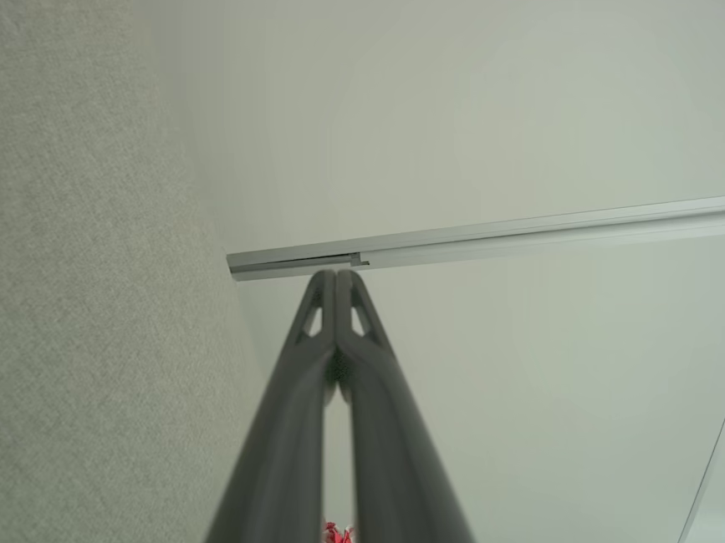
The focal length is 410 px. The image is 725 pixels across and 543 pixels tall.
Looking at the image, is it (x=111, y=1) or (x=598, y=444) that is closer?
(x=111, y=1)

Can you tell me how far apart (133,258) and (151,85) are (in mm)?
150

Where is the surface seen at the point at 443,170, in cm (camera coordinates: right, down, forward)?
(11.4, -14.3, 57.4)

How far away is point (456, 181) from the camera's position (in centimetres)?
58.1

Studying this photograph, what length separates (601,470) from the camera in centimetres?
77.1

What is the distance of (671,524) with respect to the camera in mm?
783

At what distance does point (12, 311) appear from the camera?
6.50 inches

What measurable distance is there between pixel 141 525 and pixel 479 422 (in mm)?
680

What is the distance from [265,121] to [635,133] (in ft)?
1.602

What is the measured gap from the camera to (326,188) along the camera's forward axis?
0.579 metres

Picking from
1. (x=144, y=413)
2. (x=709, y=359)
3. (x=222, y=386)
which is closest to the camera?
(x=144, y=413)

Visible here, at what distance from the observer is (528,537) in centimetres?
90.3

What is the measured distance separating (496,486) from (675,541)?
0.354 m

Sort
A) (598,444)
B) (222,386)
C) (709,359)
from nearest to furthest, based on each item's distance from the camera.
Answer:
(222,386) < (709,359) < (598,444)

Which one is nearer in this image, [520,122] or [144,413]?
[144,413]

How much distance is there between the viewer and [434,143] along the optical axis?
21.83 inches

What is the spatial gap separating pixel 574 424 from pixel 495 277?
1.033 feet

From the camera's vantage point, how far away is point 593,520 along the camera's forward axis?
82.7cm

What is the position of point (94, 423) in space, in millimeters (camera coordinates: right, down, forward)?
(-137, 78, 204)

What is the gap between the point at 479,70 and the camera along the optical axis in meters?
0.507

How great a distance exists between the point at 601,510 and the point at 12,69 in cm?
104.7

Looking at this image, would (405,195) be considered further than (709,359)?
No

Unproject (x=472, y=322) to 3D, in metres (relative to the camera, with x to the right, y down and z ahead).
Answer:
(0.188, 0.087, 0.717)
